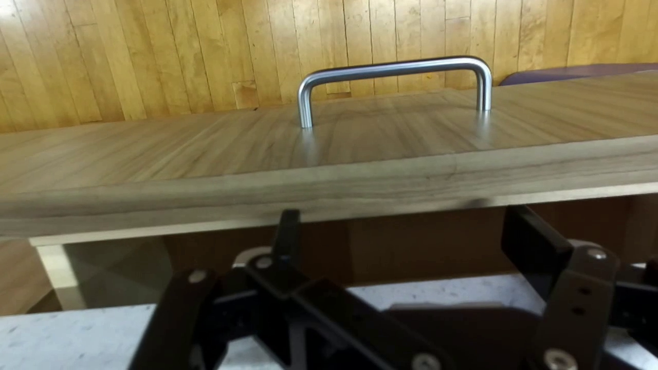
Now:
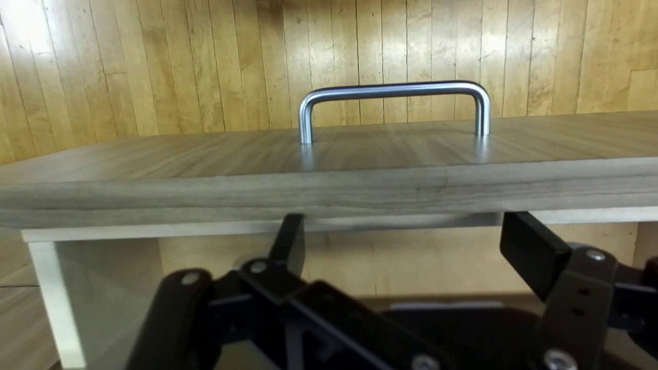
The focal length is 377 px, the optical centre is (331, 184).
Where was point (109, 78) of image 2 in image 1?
[79, 31]
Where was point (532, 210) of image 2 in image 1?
moved
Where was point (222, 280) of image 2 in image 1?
on the gripper
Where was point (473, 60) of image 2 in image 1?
out of view
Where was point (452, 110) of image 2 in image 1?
[443, 48]
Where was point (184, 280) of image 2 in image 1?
on the gripper
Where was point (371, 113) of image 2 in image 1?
[359, 56]
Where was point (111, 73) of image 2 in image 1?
[80, 25]
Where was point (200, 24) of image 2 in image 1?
out of view
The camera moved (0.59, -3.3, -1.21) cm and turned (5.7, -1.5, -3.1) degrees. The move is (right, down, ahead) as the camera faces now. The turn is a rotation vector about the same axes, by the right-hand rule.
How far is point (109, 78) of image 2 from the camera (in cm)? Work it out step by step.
Same point in image 1: (79, 31)
Lens distortion: small
Without the rotation = (79, 31) rotated by (-5.7, 1.5, 3.1) degrees = (109, 63)
Parallax in y = 63 - 78 = -15 px
Pixels from centre = 63 - 184 = -121 px
Depth = (focal length · move down - pixels from centre · move ahead) / parallax = (377 · (-3.3) - (-121) · (-1.21)) / (-15) = (-1244.1 - 146.41) / (-15) = -1390.51 / (-15) = 92.7 cm
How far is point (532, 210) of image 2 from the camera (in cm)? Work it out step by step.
Same point in image 1: it moved, so can't triangulate
Estimated depth ≈ 14.9 cm
